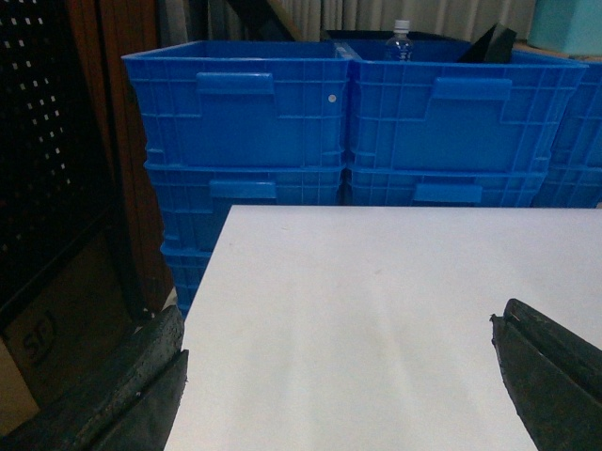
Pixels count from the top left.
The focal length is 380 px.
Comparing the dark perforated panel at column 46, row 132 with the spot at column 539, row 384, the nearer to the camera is the spot at column 539, row 384.
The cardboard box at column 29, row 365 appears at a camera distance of 777 mm.
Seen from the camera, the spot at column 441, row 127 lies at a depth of 549 mm.
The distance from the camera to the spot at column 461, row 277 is 450 mm.
